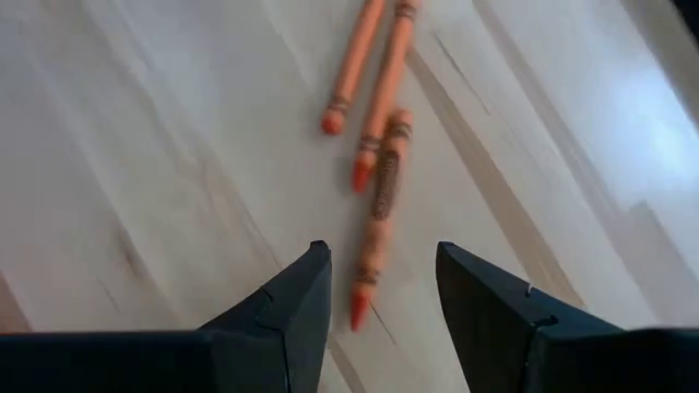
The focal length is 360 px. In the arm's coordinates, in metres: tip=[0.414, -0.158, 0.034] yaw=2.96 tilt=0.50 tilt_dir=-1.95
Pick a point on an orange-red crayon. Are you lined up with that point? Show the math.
Orange-red crayon: pixel (397, 142)
Spot straight below the gripper: (374, 253)
Offset right in the picture ≈ 0.010 m
Offset up in the picture ≈ 0.046 m
Picture right, in the arm's axes = (cos(yaw), sin(yaw)) = (cos(2.96), sin(2.96)) = (-0.984, 0.181)
Picture up, in the arm's axes = (-sin(yaw), cos(yaw)) = (-0.181, -0.984)
Move = offset right * picture right + offset up * picture up = 0.010 * (-0.984, 0.181) + 0.046 * (-0.181, -0.984) = (-0.018, -0.043) m
New position = tip + move = (0.414, -0.158) + (-0.018, -0.043) = (0.396, -0.201) m
Length of the move = sqrt((-0.018)^2 + (-0.043)^2) = 0.047 m
Lined up (within 0.02 m)? 0.047 >= 0.02, so no
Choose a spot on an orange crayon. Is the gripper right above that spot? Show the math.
Orange crayon: pixel (397, 47)
Spot straight below the gripper: (374, 253)
Offset right in the picture ≈ 0.010 m
Offset up in the picture ≈ 0.086 m
Picture right, in the arm's axes = (cos(yaw), sin(yaw)) = (cos(2.96), sin(2.96)) = (-0.984, 0.181)
Picture up, in the arm's axes = (-sin(yaw), cos(yaw)) = (-0.181, -0.984)
Move = offset right * picture right + offset up * picture up = 0.010 * (-0.984, 0.181) + 0.086 * (-0.181, -0.984) = (-0.025, -0.083) m
New position = tip + move = (0.414, -0.158) + (-0.025, -0.083) = (0.389, -0.241) m
Length of the move = sqrt((-0.025)^2 + (-0.083)^2) = 0.087 m
Lined up (within 0.02 m)? 0.087 >= 0.02, so no
